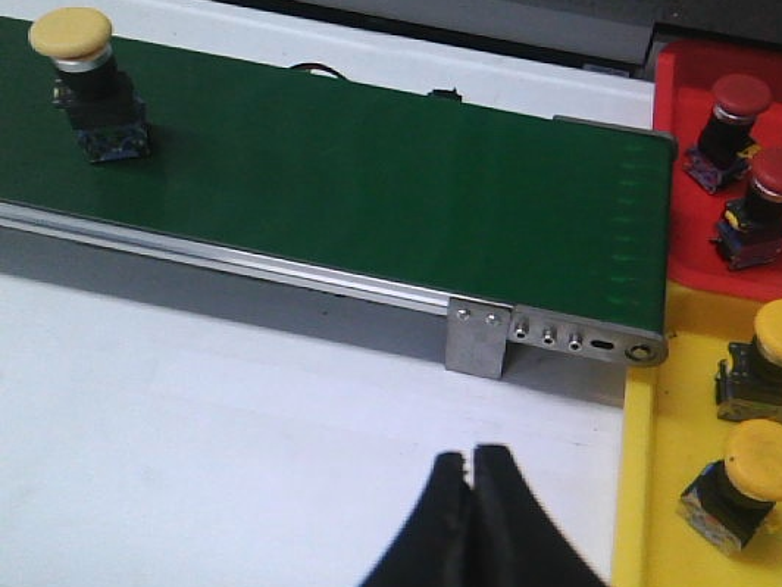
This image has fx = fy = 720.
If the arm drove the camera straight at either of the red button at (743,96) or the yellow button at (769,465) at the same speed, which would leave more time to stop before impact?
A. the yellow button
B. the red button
B
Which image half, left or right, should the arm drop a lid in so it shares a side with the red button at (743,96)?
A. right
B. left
A
